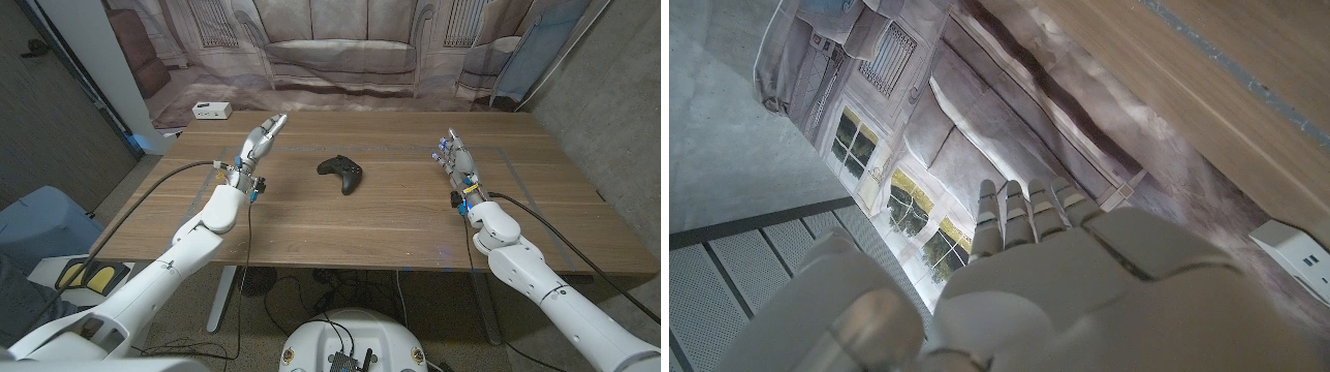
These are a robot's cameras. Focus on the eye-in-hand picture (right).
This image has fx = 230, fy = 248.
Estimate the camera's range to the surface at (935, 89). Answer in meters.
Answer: about 0.60 meters
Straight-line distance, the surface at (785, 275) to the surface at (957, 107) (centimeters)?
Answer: about 137 centimeters
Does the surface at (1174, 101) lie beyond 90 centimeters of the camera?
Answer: no
